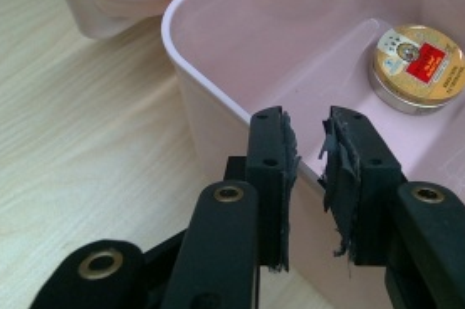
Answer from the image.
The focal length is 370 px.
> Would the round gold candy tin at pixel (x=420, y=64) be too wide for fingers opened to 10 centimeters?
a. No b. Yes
a.
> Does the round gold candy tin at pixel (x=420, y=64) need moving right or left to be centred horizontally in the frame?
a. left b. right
a.
